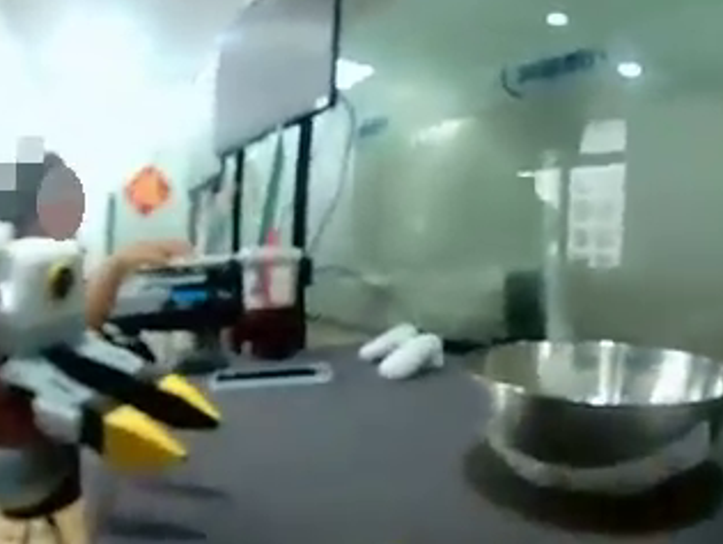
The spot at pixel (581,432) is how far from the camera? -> 22.2 cm
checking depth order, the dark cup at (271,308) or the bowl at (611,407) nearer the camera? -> The bowl
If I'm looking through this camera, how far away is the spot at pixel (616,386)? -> 35.1 cm
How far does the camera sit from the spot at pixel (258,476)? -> 34.0 cm
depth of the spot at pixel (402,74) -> 120.6 cm
